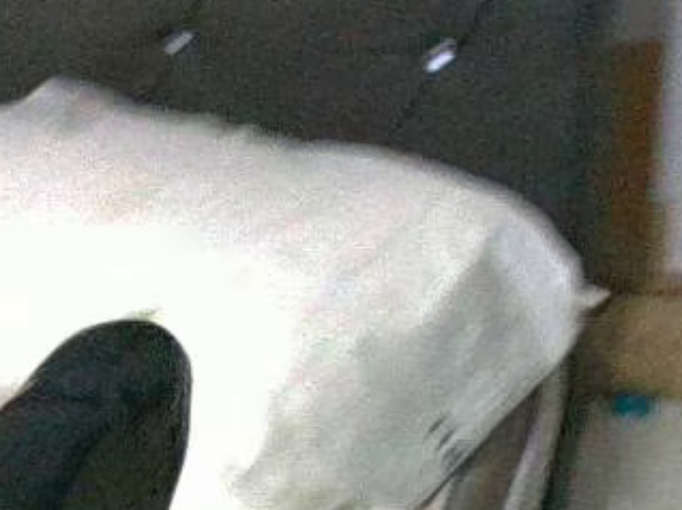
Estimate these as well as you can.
Operator: How far does the pillow located at (215, 352) lie from the point of view of this shot? Roughly is fine. Use a full sentence.
Robot: The distance from the camera to the pillow located at (215, 352) is 52 cm.
Operator: From the camera, how far is the spot at pixel (526, 258)? Roughly is fine. Use a full sentence.
Robot: The distance between the lens and the spot at pixel (526, 258) is 61 cm.
Operator: Find the distance between the spot at pixel (547, 373) and the camera. Roughly is fine. Use a full sentence.
Robot: The spot at pixel (547, 373) sits 61 cm from the camera.
